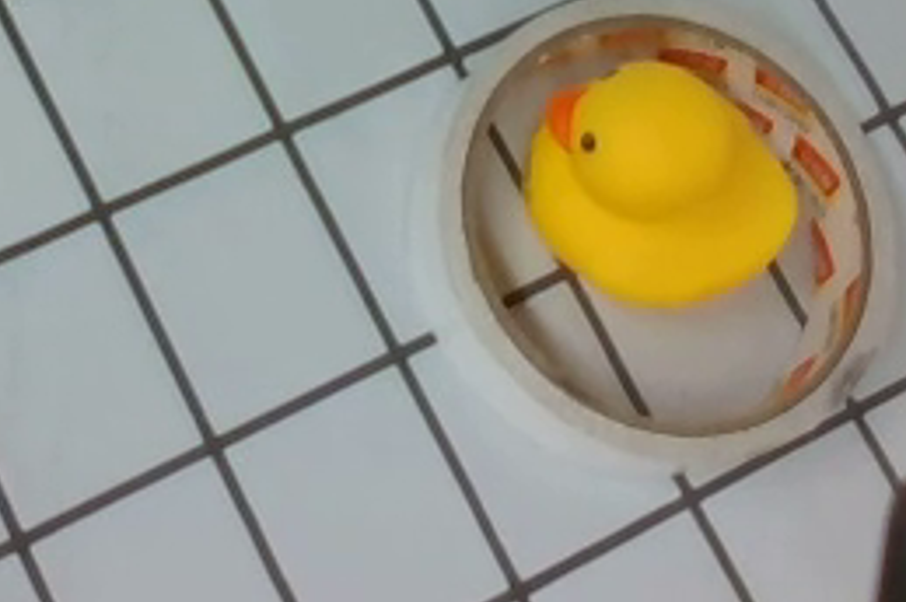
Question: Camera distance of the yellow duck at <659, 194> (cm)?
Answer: 38.7 cm

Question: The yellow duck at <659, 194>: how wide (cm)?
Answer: 4.4 cm

